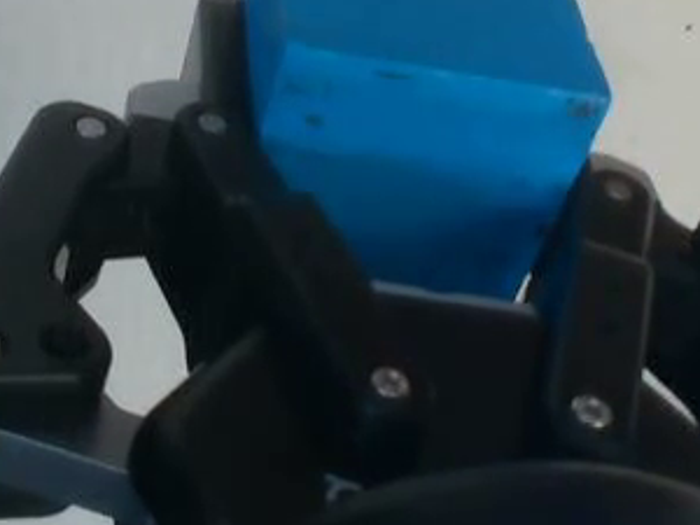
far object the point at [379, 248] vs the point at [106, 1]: point at [106, 1]
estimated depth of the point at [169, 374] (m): 0.620
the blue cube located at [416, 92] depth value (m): 0.178
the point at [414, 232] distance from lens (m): 0.191
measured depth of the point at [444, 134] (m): 0.182
